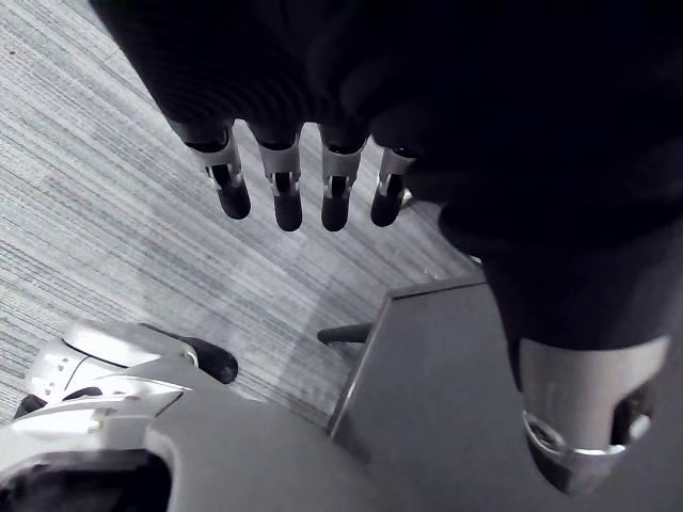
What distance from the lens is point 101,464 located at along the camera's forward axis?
0.412 ft

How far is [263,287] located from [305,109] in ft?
1.768

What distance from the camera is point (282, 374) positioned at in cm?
59.9

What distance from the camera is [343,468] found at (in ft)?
0.410

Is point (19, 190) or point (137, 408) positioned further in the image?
point (19, 190)

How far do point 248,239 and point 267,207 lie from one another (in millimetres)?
72

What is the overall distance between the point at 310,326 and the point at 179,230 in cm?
28.7

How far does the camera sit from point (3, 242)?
42.7cm

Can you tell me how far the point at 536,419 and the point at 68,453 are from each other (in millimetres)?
165

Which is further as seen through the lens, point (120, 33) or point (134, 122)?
point (134, 122)

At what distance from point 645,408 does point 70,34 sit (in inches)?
29.00

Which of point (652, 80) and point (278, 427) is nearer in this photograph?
point (652, 80)

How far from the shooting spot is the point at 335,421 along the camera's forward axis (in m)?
0.400

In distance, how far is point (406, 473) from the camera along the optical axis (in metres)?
0.275

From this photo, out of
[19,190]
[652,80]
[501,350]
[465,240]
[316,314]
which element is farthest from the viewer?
[316,314]

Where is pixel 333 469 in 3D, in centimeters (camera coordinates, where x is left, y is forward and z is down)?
(0.6, 11.8, 7.4)

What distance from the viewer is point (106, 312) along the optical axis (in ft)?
1.569

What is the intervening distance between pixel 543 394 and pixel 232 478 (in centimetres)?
8.4

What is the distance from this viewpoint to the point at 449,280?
371 mm

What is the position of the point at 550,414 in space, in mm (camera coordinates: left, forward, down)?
(-42, 68, 31)

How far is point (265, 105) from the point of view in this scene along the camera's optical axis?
0.262ft

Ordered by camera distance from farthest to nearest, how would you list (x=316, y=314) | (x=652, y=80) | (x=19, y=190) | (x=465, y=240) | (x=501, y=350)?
(x=316, y=314)
(x=19, y=190)
(x=501, y=350)
(x=465, y=240)
(x=652, y=80)

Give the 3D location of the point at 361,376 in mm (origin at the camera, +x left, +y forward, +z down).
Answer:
(-15, 408, 138)
